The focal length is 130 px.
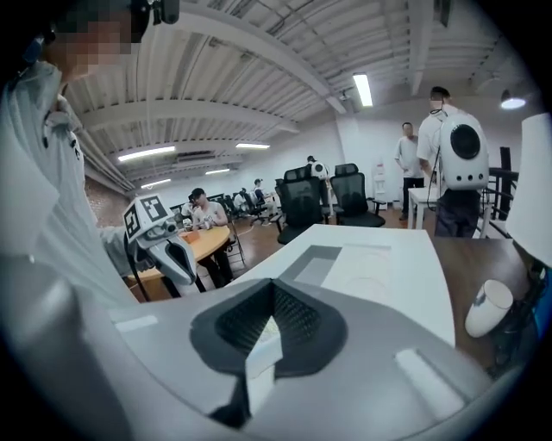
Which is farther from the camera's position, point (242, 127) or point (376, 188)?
point (242, 127)

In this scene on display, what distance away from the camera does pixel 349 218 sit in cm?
153.3

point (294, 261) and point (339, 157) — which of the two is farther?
point (339, 157)

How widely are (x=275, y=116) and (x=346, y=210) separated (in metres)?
3.321

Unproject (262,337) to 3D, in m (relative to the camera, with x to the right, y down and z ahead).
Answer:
(-0.026, 0.249, 0.211)

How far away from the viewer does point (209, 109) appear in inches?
80.83

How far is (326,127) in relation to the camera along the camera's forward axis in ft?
10.917

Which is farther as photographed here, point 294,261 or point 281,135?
point 281,135

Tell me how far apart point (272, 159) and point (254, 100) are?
97.94 inches

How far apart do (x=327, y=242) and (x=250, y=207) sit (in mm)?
3900

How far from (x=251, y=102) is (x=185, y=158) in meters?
2.877

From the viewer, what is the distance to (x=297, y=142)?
4.048 meters

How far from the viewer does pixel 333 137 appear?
3.313 metres

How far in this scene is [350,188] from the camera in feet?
5.247

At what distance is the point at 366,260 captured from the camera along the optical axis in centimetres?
26.6

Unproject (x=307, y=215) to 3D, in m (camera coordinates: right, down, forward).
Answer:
(0.392, -0.011, 1.559)

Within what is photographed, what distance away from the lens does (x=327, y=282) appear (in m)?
0.243

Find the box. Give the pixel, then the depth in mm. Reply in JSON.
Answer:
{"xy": [311, 268], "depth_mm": 401}
